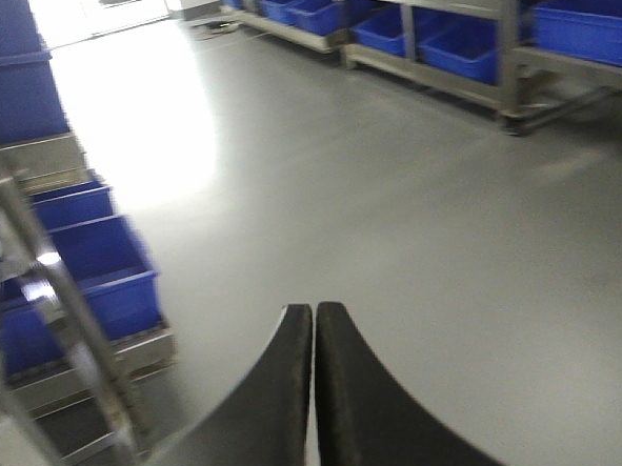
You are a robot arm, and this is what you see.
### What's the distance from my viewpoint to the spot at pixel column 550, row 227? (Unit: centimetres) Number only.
173.8

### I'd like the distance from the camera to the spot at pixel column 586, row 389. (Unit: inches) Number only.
48.6

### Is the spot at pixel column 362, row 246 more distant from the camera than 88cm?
Yes

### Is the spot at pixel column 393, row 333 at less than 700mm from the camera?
No

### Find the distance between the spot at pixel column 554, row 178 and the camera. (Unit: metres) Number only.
1.972

